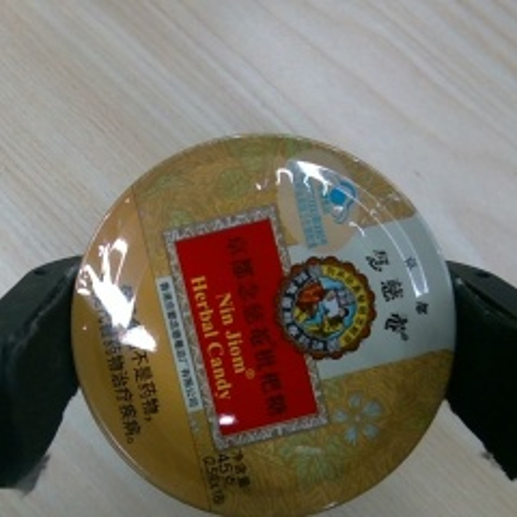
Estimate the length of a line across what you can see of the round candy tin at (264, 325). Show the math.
True span ≈ 6.0 cm
Edge pixels: (74, 325), (453, 325)
Span in the image = 453 - 74 = 379 px
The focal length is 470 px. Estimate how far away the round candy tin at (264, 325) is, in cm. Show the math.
Depth = focal length * true span / span in the image = 470 * 6.0 / 379 = 7.4 cm
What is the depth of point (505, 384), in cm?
6.9
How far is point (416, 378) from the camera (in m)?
0.073
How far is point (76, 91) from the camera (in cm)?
15.3
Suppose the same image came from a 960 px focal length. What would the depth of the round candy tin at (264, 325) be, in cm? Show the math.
Depth = focal length * true span / span in the image = 960 * 6.0 / 379 = 15.2 cm
